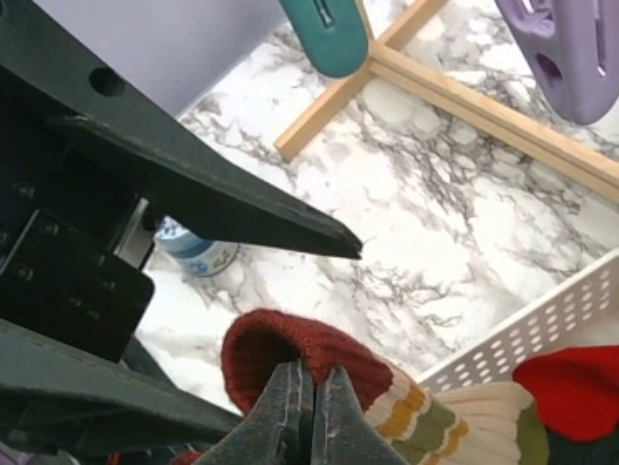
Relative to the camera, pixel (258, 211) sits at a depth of 18.0 centimeters.
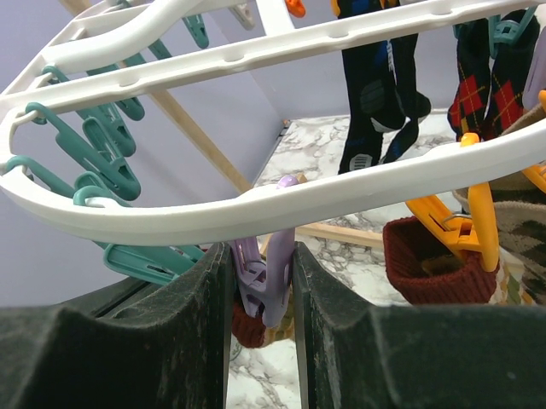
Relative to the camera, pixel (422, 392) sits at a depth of 2.8 centimeters.
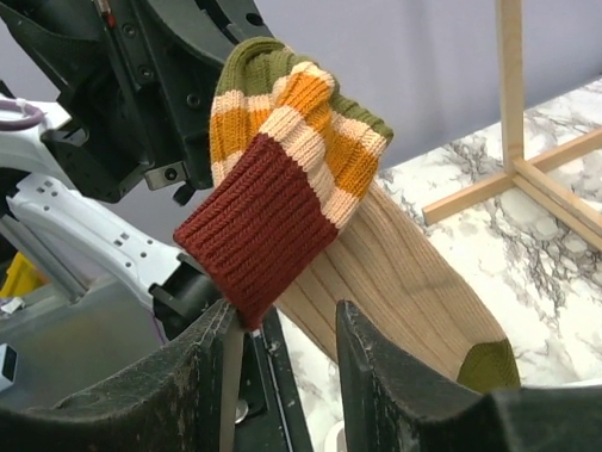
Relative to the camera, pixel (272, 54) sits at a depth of 16.5 centimeters.
